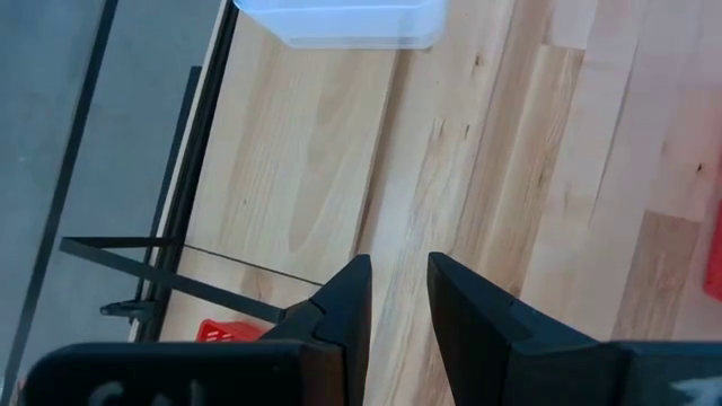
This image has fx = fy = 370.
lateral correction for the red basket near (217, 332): Left.
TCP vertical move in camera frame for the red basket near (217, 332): Down.
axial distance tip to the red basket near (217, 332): 23.2 cm.
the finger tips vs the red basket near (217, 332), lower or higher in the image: Higher.
